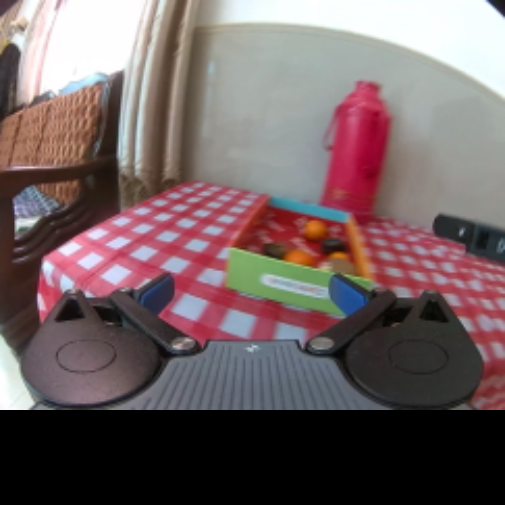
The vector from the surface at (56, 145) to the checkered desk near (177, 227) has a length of 30.7in.
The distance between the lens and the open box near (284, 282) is 9.9in.
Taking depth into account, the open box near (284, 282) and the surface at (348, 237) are 8.1in apart.
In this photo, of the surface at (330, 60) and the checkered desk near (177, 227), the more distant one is the surface at (330, 60).
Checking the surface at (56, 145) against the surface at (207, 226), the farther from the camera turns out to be the surface at (56, 145).
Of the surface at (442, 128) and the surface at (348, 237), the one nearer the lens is the surface at (348, 237).
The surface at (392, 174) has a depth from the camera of 24.1in.
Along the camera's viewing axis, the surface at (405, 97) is 20.7in out.
